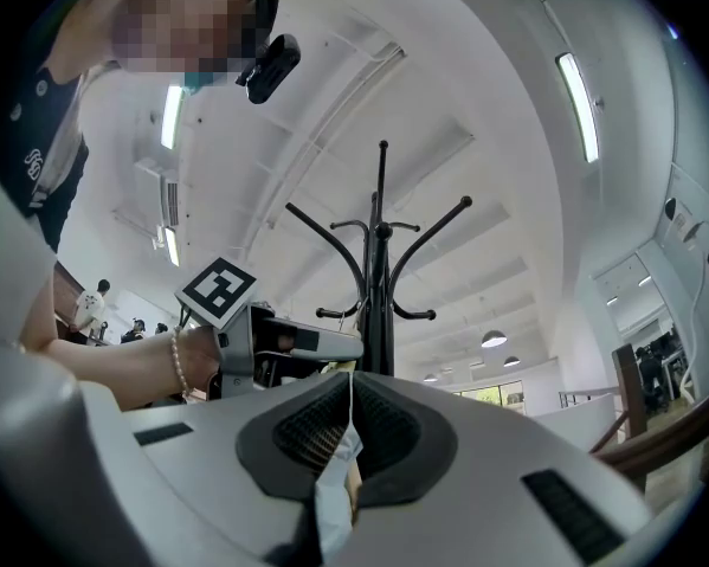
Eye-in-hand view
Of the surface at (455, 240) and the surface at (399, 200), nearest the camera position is the surface at (399, 200).
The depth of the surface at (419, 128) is 1.58 meters.
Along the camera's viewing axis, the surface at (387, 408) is 0.07 meters out.
